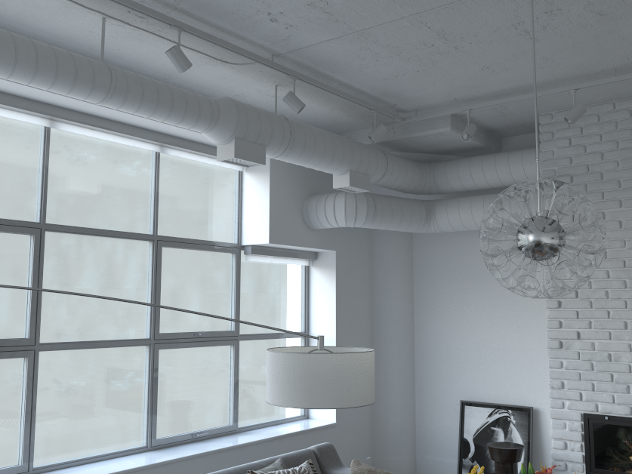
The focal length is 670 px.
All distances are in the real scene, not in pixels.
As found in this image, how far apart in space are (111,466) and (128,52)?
2677mm

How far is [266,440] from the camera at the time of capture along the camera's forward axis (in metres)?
5.36

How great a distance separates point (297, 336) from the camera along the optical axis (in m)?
6.28

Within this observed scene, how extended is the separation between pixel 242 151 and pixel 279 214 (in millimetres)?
1360

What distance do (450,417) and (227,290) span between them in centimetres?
2036

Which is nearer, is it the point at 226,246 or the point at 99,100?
the point at 99,100

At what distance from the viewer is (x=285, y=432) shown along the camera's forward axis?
5.60 meters

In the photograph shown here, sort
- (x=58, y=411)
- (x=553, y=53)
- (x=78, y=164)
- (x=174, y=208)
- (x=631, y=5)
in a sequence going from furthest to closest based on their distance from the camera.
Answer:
(x=174, y=208) → (x=78, y=164) → (x=58, y=411) → (x=553, y=53) → (x=631, y=5)

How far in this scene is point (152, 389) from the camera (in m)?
4.94

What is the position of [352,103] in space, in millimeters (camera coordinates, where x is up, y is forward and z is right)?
(1051, 5232, 284)

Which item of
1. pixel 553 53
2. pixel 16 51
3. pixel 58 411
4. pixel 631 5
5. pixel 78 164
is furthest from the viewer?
pixel 78 164

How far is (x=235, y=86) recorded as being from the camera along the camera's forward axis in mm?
4844

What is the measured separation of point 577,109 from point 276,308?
24.6 meters

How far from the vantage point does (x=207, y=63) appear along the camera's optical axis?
4380 millimetres

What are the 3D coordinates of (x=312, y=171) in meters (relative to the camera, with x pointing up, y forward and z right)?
(0.59, 6.08, -0.03)

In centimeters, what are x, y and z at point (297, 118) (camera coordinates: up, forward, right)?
(101, 565, -16)

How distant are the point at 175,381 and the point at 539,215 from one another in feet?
75.4

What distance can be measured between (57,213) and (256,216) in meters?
17.2

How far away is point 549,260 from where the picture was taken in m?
2.84

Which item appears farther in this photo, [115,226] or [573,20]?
[115,226]

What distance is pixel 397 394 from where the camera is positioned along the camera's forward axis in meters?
6.55

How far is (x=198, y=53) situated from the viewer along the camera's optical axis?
422 centimetres

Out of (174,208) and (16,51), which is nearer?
(16,51)
